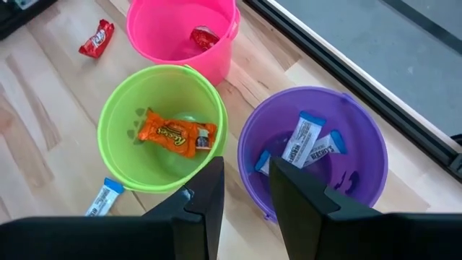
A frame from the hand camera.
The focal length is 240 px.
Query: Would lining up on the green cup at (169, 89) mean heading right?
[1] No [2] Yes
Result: [1] No
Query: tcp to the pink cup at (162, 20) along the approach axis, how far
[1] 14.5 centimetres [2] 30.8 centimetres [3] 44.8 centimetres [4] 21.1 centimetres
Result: [2] 30.8 centimetres
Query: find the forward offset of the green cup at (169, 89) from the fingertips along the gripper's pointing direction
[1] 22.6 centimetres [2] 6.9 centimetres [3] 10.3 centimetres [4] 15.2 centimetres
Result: [1] 22.6 centimetres
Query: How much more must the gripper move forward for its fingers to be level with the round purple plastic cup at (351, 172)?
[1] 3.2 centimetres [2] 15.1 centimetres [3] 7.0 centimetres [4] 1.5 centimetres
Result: [2] 15.1 centimetres
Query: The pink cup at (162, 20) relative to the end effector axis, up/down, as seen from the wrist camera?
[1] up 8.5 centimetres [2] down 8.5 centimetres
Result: [1] up 8.5 centimetres
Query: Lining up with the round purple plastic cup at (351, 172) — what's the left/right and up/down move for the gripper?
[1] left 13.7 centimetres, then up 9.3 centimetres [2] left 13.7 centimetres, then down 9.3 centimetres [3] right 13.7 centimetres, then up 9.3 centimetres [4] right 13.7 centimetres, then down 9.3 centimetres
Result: [4] right 13.7 centimetres, then down 9.3 centimetres
